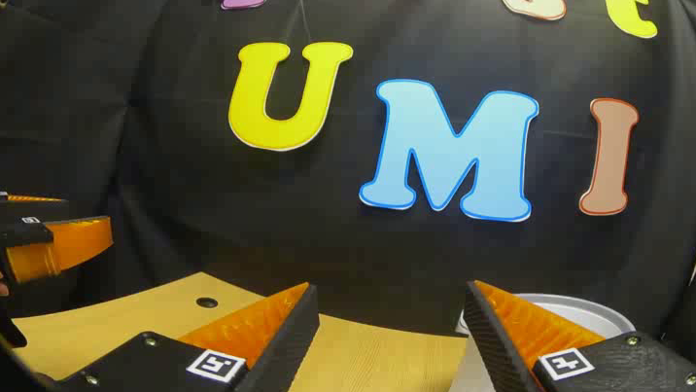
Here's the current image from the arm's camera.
1. How far apart, point to point, are the spot at pixel [148, 287] and the spot at pixel [249, 263]? (Unit: cm)
43.4 cm
2. How far does the spot at pixel [539, 67] sit from the spot at pixel [197, 216]? (Unit: cm)
80.5 cm
3. closest to cam between the spot at pixel [249, 263] and the spot at pixel [539, 67]?
The spot at pixel [539, 67]
4. How far away from the viewer does the spot at pixel [416, 309] sit? (Unit: cm)
57.2 cm
5. How far is it from the spot at pixel [416, 309] over to the spot at pixel [430, 92]? (Unit: cm)
45.5 cm
6. What's the camera's distance to the spot at pixel [197, 216]? (Unit: cm)
70.7 cm
